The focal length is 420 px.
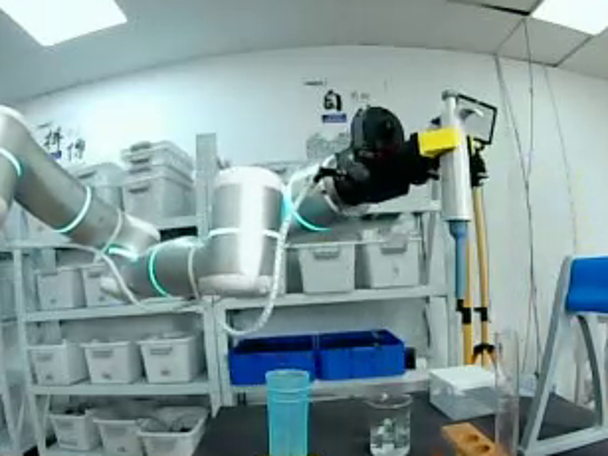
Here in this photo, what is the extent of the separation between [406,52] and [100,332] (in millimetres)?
2816

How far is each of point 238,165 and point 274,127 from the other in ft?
1.100

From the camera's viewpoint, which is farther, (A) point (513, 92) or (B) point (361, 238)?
(A) point (513, 92)

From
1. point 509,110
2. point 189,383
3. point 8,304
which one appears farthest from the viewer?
point 509,110

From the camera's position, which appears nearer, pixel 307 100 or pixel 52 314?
pixel 52 314

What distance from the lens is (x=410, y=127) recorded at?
266.4cm

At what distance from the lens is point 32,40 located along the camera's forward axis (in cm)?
204.6

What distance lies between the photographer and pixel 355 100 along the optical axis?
2686 mm

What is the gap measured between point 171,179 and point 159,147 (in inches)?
7.22

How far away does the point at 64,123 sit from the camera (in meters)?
2.658

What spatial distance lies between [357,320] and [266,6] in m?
1.985

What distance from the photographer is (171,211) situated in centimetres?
213.8

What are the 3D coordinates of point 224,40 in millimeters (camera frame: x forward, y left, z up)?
(2569, 506, 1271)

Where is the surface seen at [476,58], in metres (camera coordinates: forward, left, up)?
(2.763, -1.262, 1.314)

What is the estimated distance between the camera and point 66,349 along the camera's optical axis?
6.271ft

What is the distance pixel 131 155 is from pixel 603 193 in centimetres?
327.3

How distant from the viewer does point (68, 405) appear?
7.313ft

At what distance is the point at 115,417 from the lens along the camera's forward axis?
79.43 inches

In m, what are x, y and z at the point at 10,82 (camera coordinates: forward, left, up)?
(2.400, 2.100, 1.198)

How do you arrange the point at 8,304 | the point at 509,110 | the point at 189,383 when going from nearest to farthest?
the point at 189,383 → the point at 8,304 → the point at 509,110

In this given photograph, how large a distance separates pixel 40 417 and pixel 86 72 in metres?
2.348

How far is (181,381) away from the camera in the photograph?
1.960 meters

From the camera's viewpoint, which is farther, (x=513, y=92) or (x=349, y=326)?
(x=513, y=92)
